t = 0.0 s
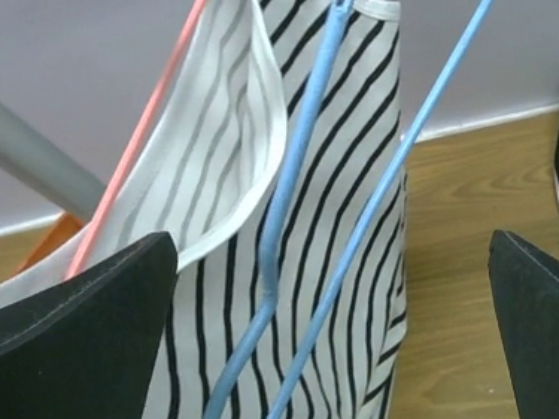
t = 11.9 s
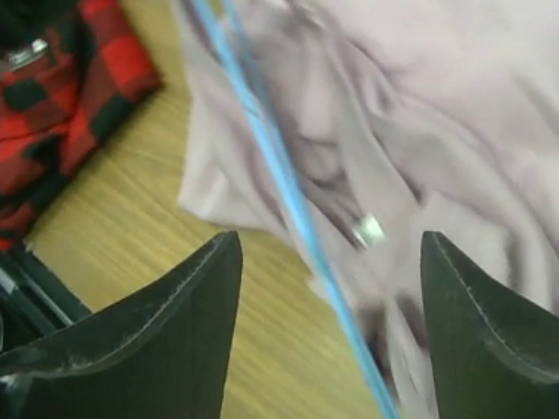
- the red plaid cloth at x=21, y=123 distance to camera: 492 mm
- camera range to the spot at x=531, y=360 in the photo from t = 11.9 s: 69 mm
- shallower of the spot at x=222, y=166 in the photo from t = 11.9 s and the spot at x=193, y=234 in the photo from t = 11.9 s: the spot at x=222, y=166 in the photo from t = 11.9 s
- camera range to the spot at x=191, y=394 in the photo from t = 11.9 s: 106 mm
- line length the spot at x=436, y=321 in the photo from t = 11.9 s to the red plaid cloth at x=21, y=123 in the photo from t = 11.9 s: 451 mm
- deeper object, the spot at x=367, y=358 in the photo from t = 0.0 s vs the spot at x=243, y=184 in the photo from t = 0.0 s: the spot at x=367, y=358 in the photo from t = 0.0 s
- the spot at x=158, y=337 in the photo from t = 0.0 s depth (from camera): 144 mm
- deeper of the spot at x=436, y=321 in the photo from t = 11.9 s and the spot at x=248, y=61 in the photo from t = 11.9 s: the spot at x=248, y=61 in the photo from t = 11.9 s
